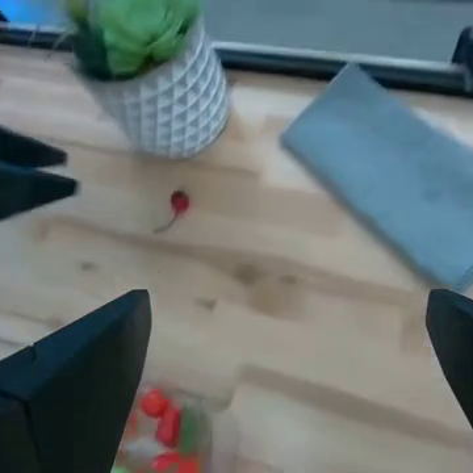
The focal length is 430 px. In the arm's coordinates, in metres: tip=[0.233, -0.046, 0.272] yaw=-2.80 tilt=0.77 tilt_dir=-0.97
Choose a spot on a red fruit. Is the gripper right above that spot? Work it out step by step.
Red fruit: at (171, 421)
Where the gripper would land: (352, 376)
Offset right in the image: about -0.150 m
Offset up in the image: about -0.037 m
Image right, in the arm's axes = (cos(yaw), sin(yaw)) = (cos(-2.80), sin(-2.80)) = (-0.942, -0.335)
Image up, in the arm's axes = (-sin(yaw), cos(yaw)) = (0.335, -0.942)
Move = offset right * image right + offset up * image up = -0.150 * (-0.942, -0.335) + (-0.037) * (0.335, -0.942) = (0.129, 0.085) m
Goal = tip + move = (0.233, -0.046) + (0.129, 0.085) = (0.362, 0.039) m
Distance to move = sqrt(0.129^2 + 0.085^2) = 0.154 m
Lined up (within 0.02 m)? 0.154 >= 0.02, so no
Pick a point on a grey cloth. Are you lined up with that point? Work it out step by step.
Grey cloth: at (444, 204)
Where the gripper would land: (352, 376)
Offset right in the image: about 0.096 m
Offset up in the image: about 0.153 m
Image right, in the arm's axes = (cos(yaw), sin(yaw)) = (cos(-2.80), sin(-2.80)) = (-0.942, -0.335)
Image up, in the arm's axes = (-sin(yaw), cos(yaw)) = (0.335, -0.942)
Move = offset right * image right + offset up * image up = 0.096 * (-0.942, -0.335) + 0.153 * (0.335, -0.942) = (-0.039, -0.176) m
Goal = tip + move = (0.233, -0.046) + (-0.039, -0.176) = (0.194, -0.222) m
Distance to move = sqrt((-0.039)^2 + (-0.176)^2) = 0.180 m
Lined up (within 0.02 m)? 0.180 >= 0.02, so no
